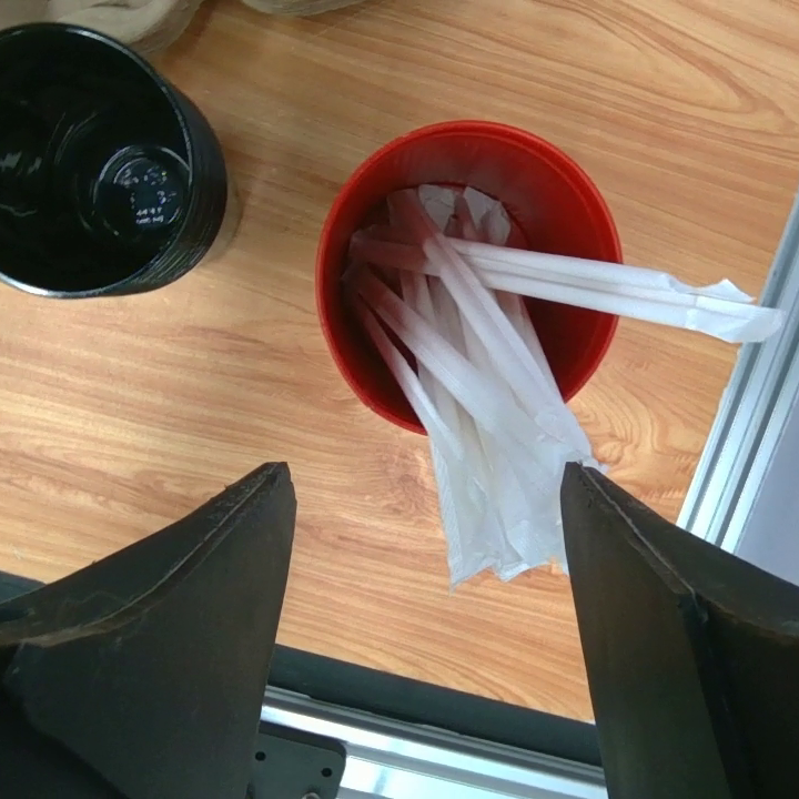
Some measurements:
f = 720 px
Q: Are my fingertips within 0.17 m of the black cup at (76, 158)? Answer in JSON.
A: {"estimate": false}
